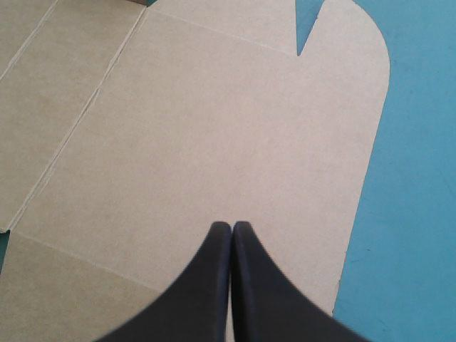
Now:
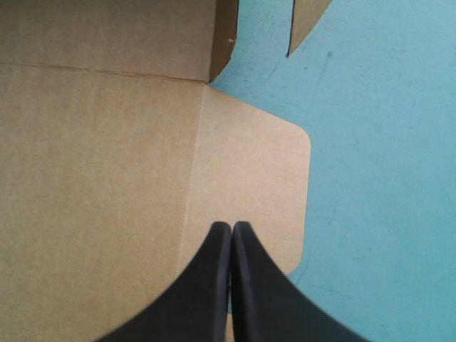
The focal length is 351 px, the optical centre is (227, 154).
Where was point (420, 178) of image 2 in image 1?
[420, 172]
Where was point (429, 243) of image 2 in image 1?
[431, 241]
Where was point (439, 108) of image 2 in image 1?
[438, 94]
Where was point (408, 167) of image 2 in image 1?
[407, 161]
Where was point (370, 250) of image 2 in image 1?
[369, 253]
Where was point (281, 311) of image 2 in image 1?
on the gripper
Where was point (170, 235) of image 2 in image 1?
[156, 249]
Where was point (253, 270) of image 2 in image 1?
on the gripper
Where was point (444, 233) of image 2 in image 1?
[446, 230]
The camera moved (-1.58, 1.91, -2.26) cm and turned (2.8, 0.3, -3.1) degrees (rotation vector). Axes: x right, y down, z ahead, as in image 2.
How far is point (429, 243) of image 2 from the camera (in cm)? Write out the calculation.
Same point in image 1: (431, 241)
Lens distortion: small
Corrected for the turn = (431, 241) rotated by (-2.8, -0.3, 3.1) degrees = (426, 270)
Parallax in y = 270 − 243 = 27 px
Pixels from centre = 270 − 154 = 116 px
Depth = (focal length × move down − pixels from centre × move ahead) / parallax = (351 × 1.91 − 116 × (-2.26)) / 27 = (670.41 − (-262.16)) / 27 = 932.57 / 27 = 34.5 cm
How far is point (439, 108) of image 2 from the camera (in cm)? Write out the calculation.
Same point in image 1: (438, 94)
Lens distortion: small
Corrected for the turn = (438, 94) rotated by (-2.8, -0.3, 3.1) degrees = (437, 123)
Parallax in y = 123 − 108 = 15 px
Pixels from centre = 123 − 154 = -31 px
Depth = (focal length × move down − pixels from centre × move ahead) / parallax = (351 × 1.91 − (-31) × (-2.26)) / 15 = (670.41 − 70.06) / 15 = 600.35 / 15 = 40.0 cm
